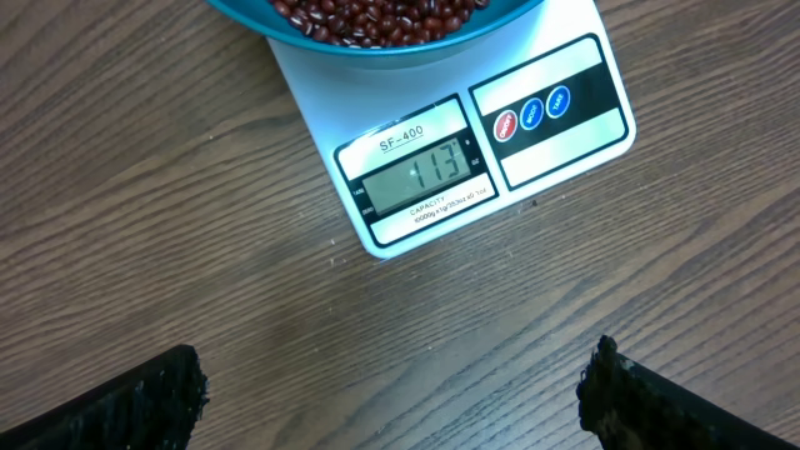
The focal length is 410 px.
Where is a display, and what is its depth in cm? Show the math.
Pixel: (429, 170)
Endpoints: (370, 197), (464, 155)
Span in the image = √((464 − 370)² + (197 − 155)²) = 103 px
Actual span ≈ 5.2 cm
Depth = focal length × actual span ÷ span in the image = 410 × 5.2 ÷ 103 = 20.7 cm
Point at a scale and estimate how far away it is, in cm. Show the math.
Pixel: (451, 135)
Endpoints: (320, 154), (603, 27)
Span in the image = √((603 − 320)² + (154 − 27)²) = 310 px
Actual span ≈ 15.2 cm
Depth = focal length × actual span ÷ span in the image = 410 × 15.2 ÷ 310 = 20.1 cm
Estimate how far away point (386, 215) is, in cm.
20.8
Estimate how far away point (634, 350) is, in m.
0.228
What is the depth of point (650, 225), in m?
0.224
